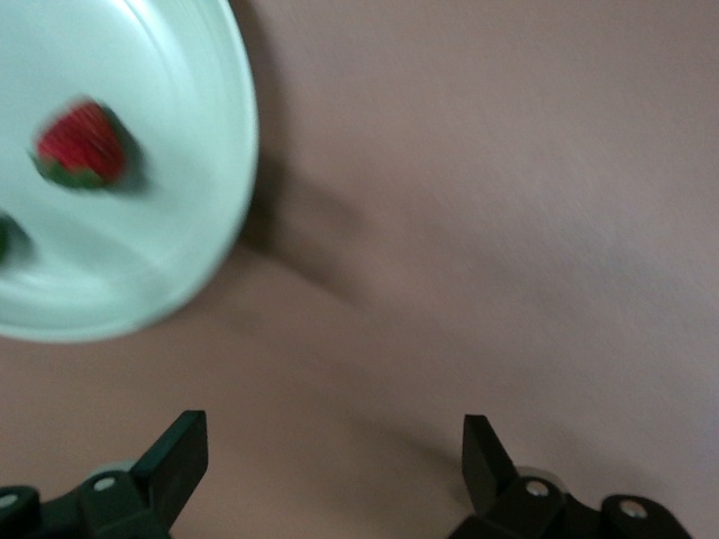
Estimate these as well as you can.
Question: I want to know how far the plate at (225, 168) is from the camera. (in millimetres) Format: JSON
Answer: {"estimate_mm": 182}

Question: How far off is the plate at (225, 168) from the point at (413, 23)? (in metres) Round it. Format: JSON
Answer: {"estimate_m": 0.10}

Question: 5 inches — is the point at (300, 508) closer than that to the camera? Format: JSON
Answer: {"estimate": false}

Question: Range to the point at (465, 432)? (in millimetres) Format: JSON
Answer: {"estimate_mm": 144}

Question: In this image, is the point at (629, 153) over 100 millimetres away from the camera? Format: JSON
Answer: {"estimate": true}

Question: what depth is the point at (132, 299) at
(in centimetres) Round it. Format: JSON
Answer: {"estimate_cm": 20}

